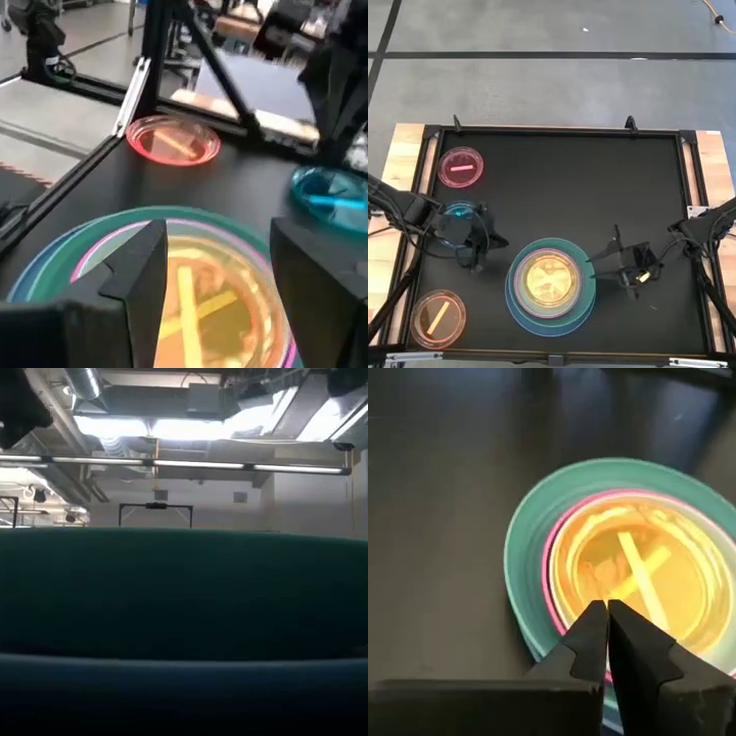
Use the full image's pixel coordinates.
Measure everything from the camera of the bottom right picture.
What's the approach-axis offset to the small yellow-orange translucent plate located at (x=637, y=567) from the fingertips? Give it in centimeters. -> approx. 18.3 cm
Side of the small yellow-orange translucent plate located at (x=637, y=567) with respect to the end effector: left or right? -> right
